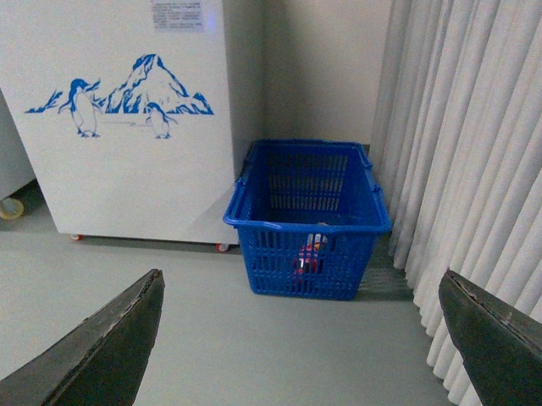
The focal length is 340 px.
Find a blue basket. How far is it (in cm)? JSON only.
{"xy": [296, 185], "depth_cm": 107.3}
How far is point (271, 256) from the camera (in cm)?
76.7
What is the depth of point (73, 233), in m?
0.954
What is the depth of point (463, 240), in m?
0.557
